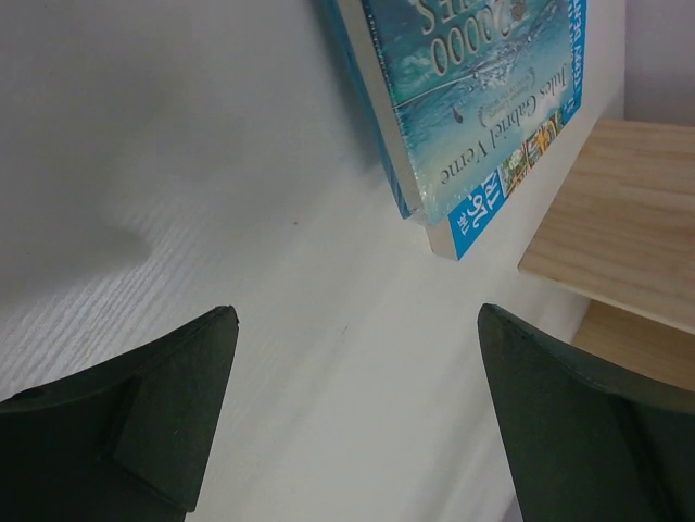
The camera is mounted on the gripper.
[request] Test item: indicate whether the bright blue book at [462, 78] is located left or right of the gripper.
A: right
B: left
[reply] A
[request] Robot, how far forward along the approach axis is the bright blue book at [462, 78] from your fingertips?
A: 11 centimetres
B: 5 centimetres
C: 1 centimetre
D: 3 centimetres
[reply] A
